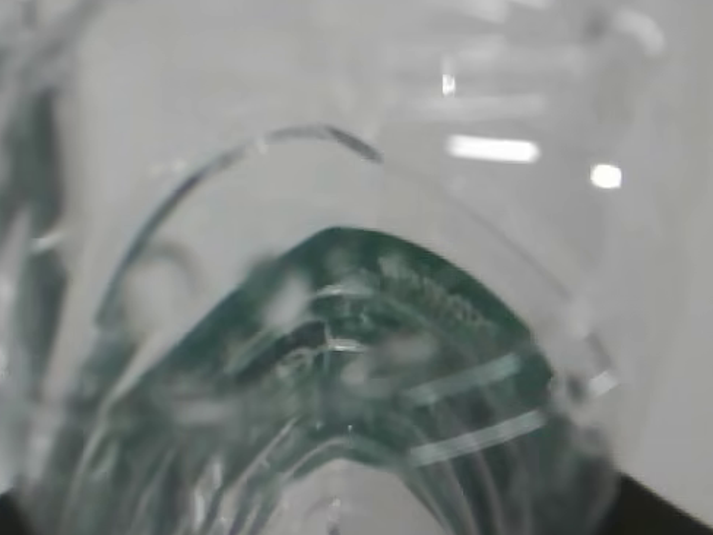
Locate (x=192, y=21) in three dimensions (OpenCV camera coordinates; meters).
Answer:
(-0.076, -0.114, 0.324)

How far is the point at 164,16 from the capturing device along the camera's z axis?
0.321m

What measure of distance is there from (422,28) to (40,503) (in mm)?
321

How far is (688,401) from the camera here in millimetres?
436

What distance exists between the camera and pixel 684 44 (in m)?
0.389

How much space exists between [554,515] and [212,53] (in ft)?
0.935

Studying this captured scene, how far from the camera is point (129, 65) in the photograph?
0.314 meters

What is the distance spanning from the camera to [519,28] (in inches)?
14.58

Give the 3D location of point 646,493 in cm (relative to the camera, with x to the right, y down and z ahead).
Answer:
(3.1, 2.4, 8.0)

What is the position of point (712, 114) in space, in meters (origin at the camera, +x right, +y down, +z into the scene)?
(0.195, -0.084, 0.405)

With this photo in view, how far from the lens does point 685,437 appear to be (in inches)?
17.25

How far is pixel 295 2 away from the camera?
338 millimetres

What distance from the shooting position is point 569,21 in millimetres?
376

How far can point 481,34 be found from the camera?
14.36 inches
